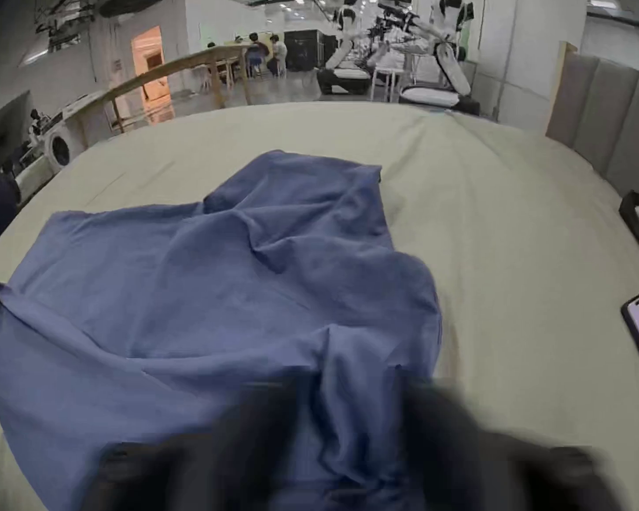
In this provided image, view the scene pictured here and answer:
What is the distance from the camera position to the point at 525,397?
0.329ft

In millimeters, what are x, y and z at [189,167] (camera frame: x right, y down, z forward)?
(-211, -141, 356)

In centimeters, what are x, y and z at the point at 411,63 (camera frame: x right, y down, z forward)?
(115.3, -267.3, 260.5)

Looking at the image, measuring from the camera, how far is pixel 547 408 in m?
0.090

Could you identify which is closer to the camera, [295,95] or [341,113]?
[341,113]

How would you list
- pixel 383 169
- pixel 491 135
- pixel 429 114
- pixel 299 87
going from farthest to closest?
pixel 299 87, pixel 429 114, pixel 491 135, pixel 383 169

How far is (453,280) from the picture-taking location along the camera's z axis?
6.68 inches

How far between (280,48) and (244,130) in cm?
676.1

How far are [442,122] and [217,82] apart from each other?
1497mm

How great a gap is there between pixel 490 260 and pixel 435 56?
7.559ft

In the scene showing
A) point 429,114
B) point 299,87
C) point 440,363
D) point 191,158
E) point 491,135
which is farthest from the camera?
point 299,87

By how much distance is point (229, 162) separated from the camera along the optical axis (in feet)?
1.138

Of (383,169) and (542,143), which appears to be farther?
(542,143)

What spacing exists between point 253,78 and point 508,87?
576.6 cm

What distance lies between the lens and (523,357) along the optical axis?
0.119m

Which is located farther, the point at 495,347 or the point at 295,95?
the point at 295,95

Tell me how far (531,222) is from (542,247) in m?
0.044

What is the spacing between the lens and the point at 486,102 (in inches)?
88.31

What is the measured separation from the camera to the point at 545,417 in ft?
0.284

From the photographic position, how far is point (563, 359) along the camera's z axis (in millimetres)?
109

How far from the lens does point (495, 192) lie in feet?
0.852

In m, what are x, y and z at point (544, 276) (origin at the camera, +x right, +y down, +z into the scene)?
(0.201, 0.017, 0.162)

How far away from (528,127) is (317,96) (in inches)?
107.57
